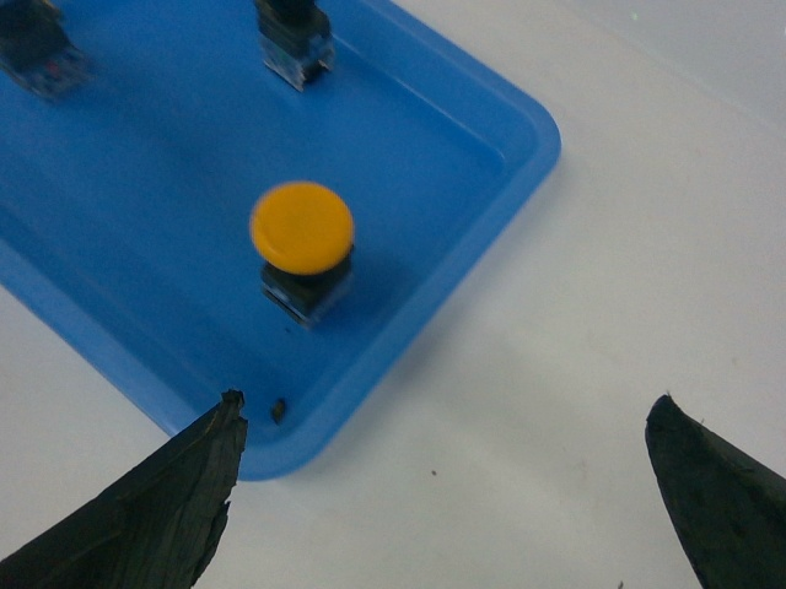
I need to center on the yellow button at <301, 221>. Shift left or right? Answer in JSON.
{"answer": "left"}
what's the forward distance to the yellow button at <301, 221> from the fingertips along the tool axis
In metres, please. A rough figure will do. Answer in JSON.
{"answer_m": 0.10}
